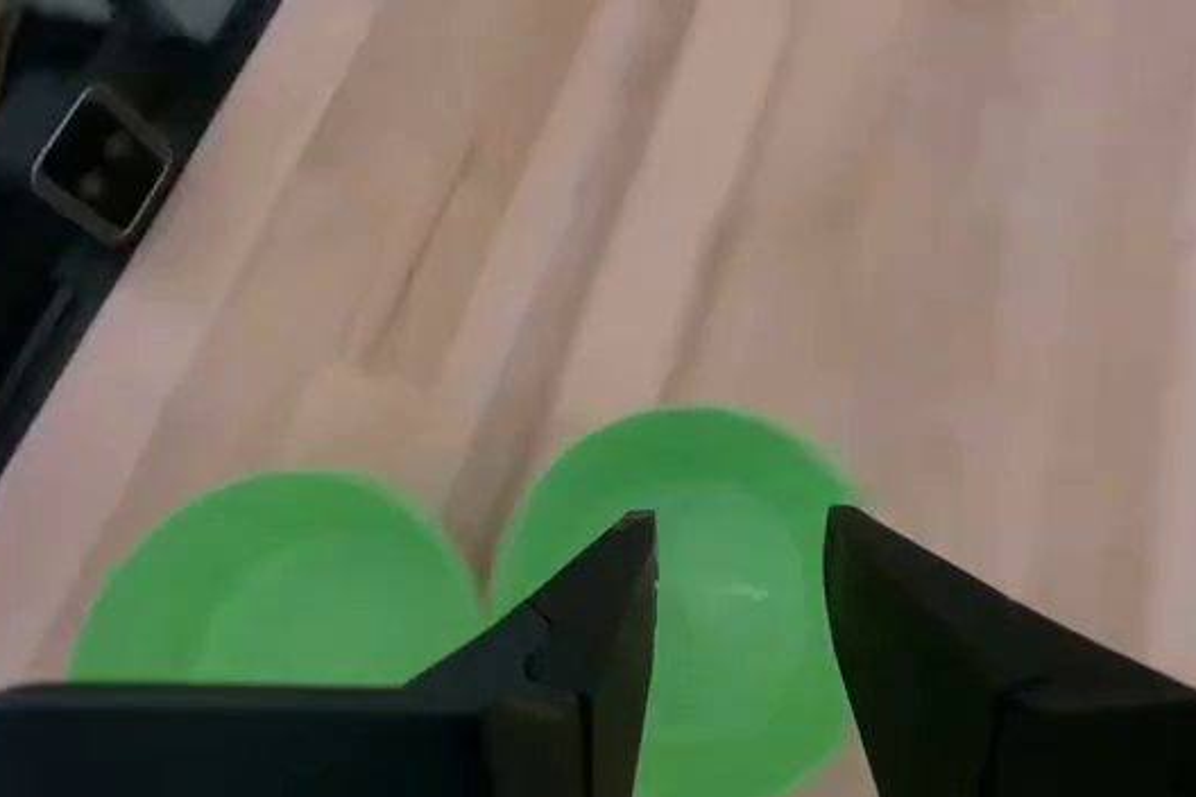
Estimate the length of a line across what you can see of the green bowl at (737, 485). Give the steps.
Physical size ≈ 11.9 cm
Edges: (589, 436), (830, 754)
Size in the image = sqrt((830 - 589)^2 + (754 - 436)^2) = 399 px
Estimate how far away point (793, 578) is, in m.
0.251
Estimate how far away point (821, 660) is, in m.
0.240
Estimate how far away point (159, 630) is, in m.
0.228
